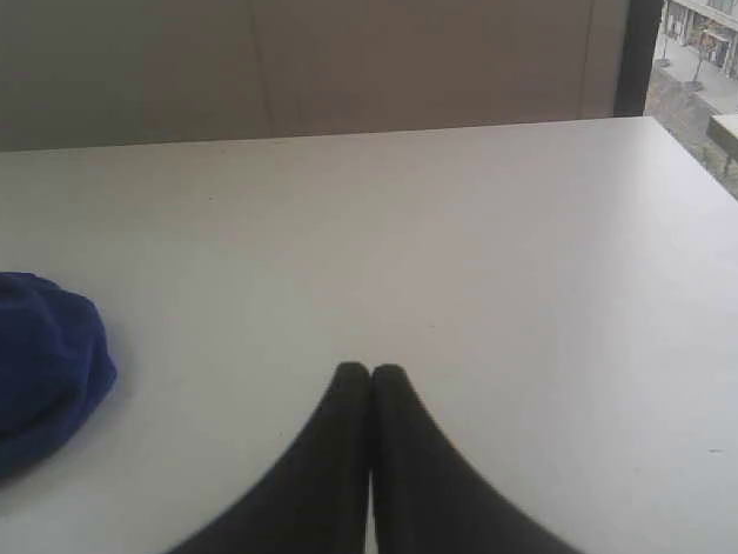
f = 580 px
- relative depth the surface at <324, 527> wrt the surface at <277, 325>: -14.3 in
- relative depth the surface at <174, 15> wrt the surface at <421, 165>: 4.8 in
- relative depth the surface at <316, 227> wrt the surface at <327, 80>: -11.1 in
